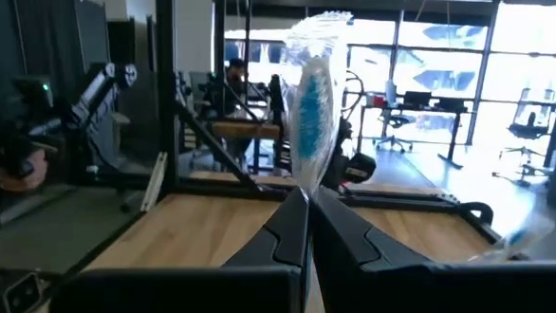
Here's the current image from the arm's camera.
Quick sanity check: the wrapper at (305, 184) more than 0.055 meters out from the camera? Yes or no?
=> yes
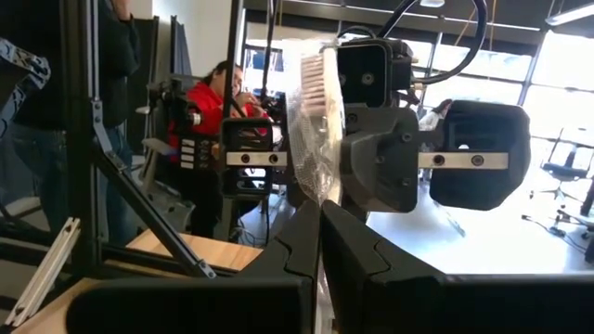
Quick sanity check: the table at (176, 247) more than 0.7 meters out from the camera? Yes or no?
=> no
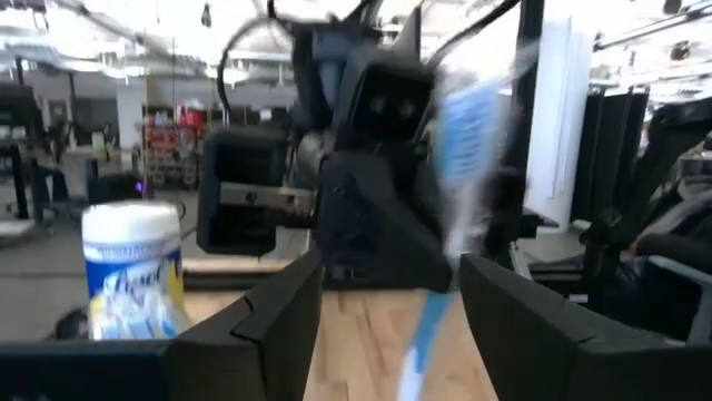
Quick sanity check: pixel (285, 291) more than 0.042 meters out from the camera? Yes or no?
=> yes
